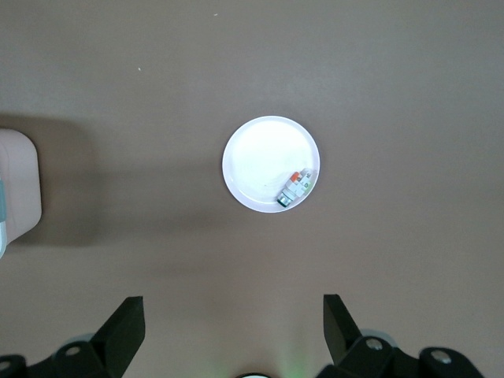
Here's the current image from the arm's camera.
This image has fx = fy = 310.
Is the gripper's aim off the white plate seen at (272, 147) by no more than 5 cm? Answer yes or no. No.
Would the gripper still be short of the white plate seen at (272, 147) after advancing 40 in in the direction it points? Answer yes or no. No.
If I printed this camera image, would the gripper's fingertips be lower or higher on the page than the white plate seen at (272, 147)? Lower.
